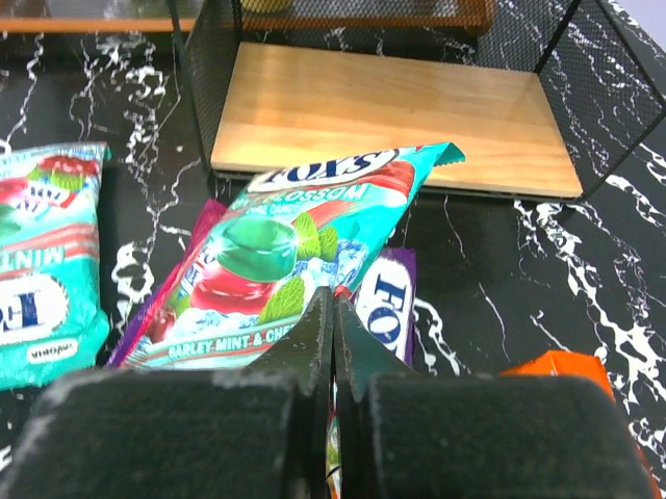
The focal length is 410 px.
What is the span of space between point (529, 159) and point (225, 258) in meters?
0.26

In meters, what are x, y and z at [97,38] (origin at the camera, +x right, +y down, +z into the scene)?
(-0.224, -0.201, 0.376)

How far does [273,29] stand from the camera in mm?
411

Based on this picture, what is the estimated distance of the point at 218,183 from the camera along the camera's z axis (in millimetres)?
302

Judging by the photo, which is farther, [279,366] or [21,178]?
[21,178]

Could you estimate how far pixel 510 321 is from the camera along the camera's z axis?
0.876 feet

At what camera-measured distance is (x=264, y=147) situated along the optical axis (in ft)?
1.00

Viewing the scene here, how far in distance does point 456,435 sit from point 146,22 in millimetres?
433

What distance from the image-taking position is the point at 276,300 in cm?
16.7

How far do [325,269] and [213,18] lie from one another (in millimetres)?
224

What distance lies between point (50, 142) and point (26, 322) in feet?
0.54

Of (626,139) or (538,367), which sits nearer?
(538,367)

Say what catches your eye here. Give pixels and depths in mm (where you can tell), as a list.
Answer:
- purple bag (390, 301): 231 mm
- orange bag (552, 368)

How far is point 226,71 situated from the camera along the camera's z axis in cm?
33.8

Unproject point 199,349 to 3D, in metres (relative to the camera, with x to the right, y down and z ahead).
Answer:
(-0.059, 0.041, 0.173)

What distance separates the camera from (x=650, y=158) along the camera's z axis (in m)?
0.37

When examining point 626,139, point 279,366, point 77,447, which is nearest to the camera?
point 77,447

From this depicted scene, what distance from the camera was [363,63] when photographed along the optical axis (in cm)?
37.1
